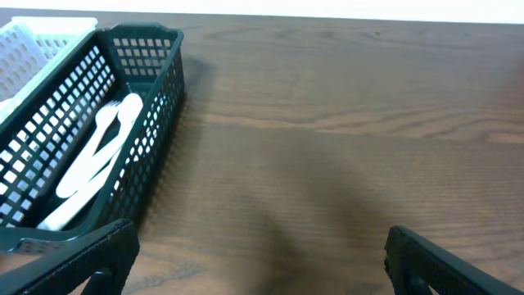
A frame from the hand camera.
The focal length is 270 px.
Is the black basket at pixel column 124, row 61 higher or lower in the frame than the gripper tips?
Higher.
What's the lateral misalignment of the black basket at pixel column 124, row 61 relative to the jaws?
Left 201 millimetres.
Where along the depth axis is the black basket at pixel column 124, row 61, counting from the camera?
388 millimetres.
